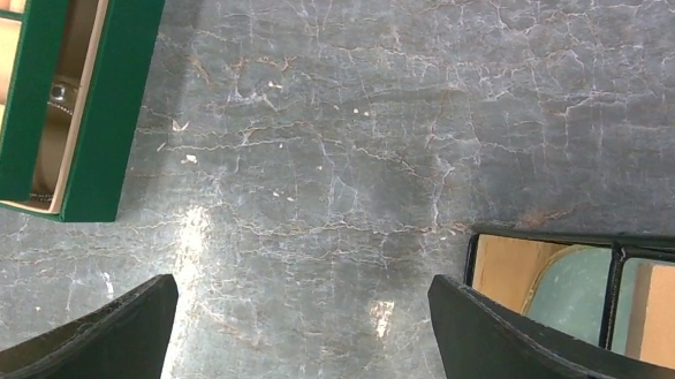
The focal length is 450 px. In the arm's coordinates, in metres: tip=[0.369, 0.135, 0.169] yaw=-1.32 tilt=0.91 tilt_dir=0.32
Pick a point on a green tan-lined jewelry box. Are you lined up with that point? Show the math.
Green tan-lined jewelry box: pixel (37, 16)
Going straight down, the gripper lands at: (326, 262)
Error right in the image ≈ -0.135 m
Error up in the image ≈ 0.126 m
Image right, in the arm's axes = (cos(yaw), sin(yaw)) = (cos(-1.32), sin(-1.32)) = (0.248, -0.969)
Image up, in the arm's axes = (-sin(yaw), cos(yaw)) = (0.969, 0.248)
Move = error right × image right + error up × image up = -0.135 × (0.248, -0.969) + 0.126 × (0.969, 0.248) = (0.089, 0.162) m
Target = tip + move = (0.369, 0.135) + (0.089, 0.162) = (0.458, 0.297) m
Length of the move = √(0.089² + 0.162²) = 0.185 m
Lined up (within 0.02 m)? 0.185 ≥ 0.02, so no
